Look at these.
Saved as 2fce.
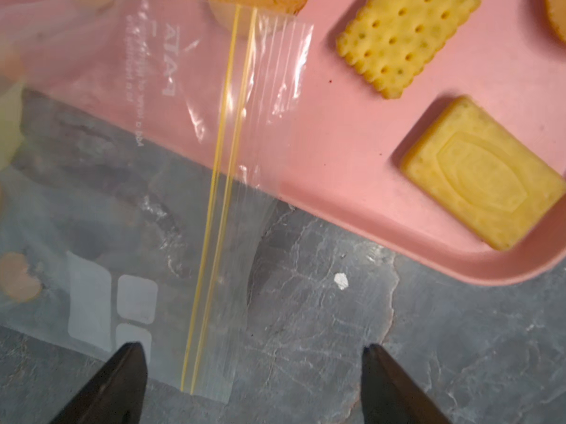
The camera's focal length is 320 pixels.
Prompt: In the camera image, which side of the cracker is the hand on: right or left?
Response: left

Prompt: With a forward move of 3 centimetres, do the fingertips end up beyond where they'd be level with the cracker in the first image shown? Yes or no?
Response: no

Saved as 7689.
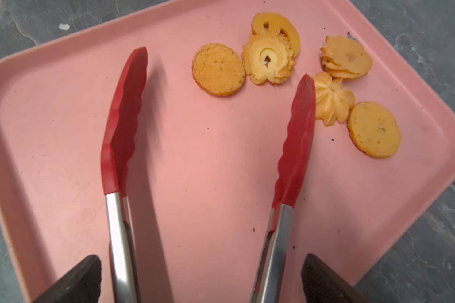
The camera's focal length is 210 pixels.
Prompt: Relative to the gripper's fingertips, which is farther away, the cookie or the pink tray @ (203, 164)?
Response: the cookie

